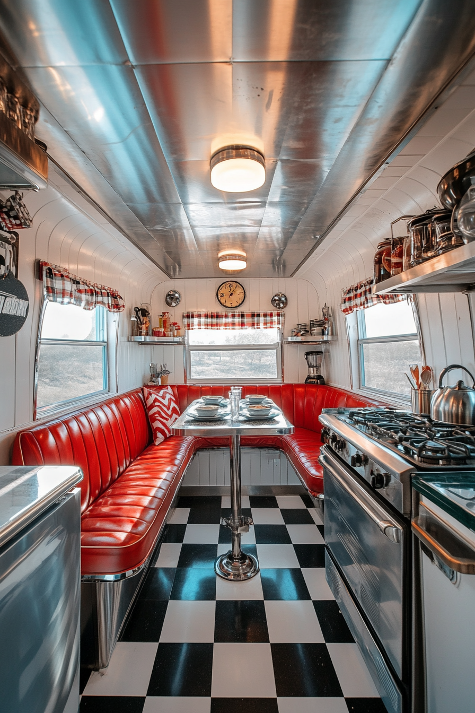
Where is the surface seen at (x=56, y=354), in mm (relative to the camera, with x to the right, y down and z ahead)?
(-1377, -18, 2715)

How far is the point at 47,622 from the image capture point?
106 centimetres

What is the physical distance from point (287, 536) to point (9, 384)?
7.73ft

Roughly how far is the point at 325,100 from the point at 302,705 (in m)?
2.48

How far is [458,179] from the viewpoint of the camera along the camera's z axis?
1.46 meters

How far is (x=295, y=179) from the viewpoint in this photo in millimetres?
2070

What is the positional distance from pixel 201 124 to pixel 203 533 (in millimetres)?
2887

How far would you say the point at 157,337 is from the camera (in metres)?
4.32

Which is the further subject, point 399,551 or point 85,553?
point 85,553

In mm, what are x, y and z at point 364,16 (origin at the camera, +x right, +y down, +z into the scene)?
(373, -998, 1046)

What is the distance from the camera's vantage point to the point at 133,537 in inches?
71.2

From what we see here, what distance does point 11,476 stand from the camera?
4.13 feet

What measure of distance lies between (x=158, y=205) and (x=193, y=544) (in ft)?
8.37

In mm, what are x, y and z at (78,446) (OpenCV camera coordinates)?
(-1034, 583, 2309)

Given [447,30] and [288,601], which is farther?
[288,601]

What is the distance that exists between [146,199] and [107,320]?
164 cm

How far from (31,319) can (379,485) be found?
2135mm

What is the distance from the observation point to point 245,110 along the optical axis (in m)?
1.47

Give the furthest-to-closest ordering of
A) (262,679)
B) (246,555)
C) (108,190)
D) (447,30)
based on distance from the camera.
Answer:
(246,555)
(108,190)
(262,679)
(447,30)

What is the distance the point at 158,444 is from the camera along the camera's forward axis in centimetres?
366

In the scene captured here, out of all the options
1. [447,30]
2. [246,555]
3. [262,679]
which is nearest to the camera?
[447,30]

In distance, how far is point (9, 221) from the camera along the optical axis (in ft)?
6.07

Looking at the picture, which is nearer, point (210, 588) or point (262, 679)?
point (262, 679)
